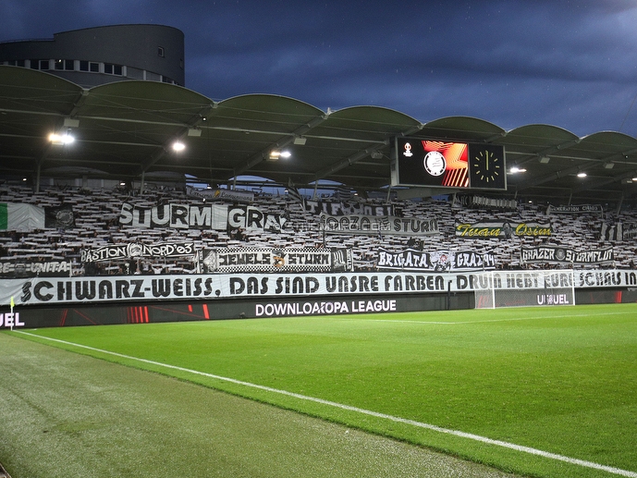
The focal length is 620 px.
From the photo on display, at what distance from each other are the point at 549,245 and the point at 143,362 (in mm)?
34681

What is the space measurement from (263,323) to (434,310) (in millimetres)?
11830

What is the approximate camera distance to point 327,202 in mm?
38957

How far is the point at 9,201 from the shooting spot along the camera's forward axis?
31.6m

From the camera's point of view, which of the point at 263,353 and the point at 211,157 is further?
the point at 211,157

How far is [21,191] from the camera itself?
32.3 meters

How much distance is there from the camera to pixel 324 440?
536 centimetres

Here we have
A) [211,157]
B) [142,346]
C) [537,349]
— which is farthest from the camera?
[211,157]

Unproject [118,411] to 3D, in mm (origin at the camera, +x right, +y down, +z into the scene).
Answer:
(-2220, 1922, 6981)

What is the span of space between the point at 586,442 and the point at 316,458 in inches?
84.4

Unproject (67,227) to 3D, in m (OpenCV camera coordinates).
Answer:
(-12.77, -0.57, 31.86)

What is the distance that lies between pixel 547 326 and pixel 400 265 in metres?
18.9

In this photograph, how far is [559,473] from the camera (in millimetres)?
4121

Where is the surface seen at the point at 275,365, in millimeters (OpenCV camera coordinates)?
(-725, 2165, 10652)

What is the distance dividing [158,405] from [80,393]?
1.70m

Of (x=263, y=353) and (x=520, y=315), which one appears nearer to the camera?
(x=263, y=353)

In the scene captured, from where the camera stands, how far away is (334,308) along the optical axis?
31.2 m

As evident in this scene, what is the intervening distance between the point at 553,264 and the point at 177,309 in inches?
967

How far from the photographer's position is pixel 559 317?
21339 mm

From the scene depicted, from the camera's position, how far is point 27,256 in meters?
29.9

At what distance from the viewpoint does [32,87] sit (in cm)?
2292

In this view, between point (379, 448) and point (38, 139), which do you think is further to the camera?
point (38, 139)

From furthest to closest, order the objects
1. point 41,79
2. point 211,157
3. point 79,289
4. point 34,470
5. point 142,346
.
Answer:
1. point 211,157
2. point 79,289
3. point 41,79
4. point 142,346
5. point 34,470
